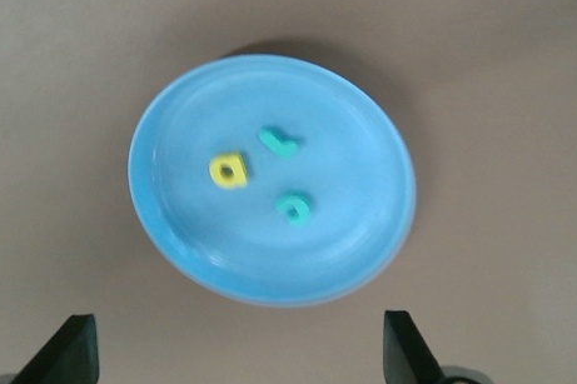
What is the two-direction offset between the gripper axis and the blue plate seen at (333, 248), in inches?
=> 2.2 right, then 1.5 down
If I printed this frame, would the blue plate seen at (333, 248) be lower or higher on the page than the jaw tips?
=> higher
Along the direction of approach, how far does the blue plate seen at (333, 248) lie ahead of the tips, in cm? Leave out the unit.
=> 20.5
